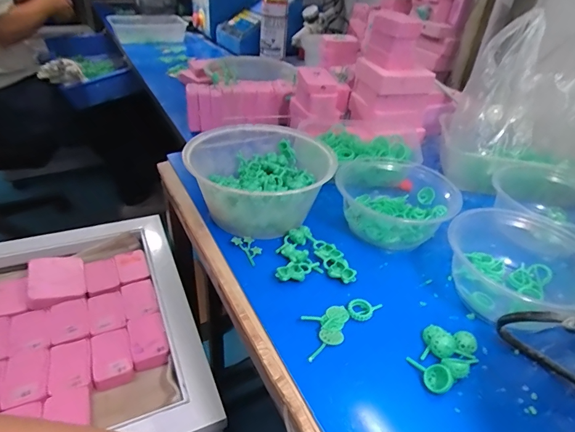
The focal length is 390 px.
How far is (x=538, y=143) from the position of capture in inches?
20.00

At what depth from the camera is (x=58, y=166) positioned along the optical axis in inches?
61.80

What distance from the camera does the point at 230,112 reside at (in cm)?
68.4

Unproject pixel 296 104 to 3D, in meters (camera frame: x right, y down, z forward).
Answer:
(0.014, -0.178, 0.625)

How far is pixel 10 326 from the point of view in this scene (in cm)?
52.2

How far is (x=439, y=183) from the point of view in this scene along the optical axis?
0.463 meters

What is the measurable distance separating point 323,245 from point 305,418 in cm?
17.9

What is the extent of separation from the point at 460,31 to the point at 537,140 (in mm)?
431

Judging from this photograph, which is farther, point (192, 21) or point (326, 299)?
point (192, 21)

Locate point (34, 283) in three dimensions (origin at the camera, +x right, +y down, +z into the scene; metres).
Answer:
(-0.366, 0.098, 0.566)

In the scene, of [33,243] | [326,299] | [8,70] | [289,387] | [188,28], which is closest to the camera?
[289,387]

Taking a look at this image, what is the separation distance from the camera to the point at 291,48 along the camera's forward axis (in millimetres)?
1053

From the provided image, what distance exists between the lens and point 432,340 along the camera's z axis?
0.329 meters

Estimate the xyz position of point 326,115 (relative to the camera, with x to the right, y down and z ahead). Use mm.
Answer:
(60, -152, 592)

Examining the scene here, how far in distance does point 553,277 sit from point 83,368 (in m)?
0.538

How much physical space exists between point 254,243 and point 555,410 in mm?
294

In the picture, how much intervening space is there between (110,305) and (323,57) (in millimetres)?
651

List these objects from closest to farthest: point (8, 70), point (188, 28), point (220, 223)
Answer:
point (220, 223) < point (8, 70) < point (188, 28)

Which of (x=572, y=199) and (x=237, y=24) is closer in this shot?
(x=572, y=199)

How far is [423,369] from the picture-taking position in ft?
1.014

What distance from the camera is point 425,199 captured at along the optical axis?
0.474 m

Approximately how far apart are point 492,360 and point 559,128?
33.4 centimetres

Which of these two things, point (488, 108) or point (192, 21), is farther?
point (192, 21)
